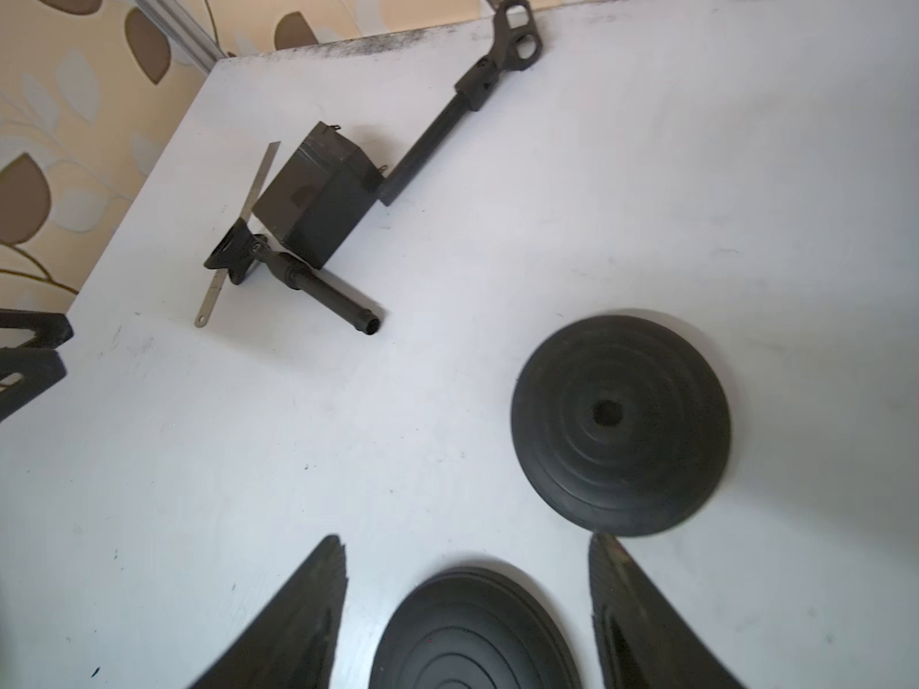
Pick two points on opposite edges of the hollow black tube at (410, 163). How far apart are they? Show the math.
True size ≈ 11.0 cm
Edges: (380, 200), (465, 98)
Apparent size = sqrt((465 - 380)^2 + (200 - 98)^2) = 133 px
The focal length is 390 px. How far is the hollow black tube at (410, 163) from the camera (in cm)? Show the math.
Distance = focal length * true size / apparent size = 390 * 11.0 / 133 = 32.3 cm
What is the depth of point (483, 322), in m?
0.270
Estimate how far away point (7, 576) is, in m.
0.376
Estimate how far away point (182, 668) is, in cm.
27.0
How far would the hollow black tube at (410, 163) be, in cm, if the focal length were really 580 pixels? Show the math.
Distance = focal length * true size / apparent size = 580 * 11.0 / 133 = 48.0 cm
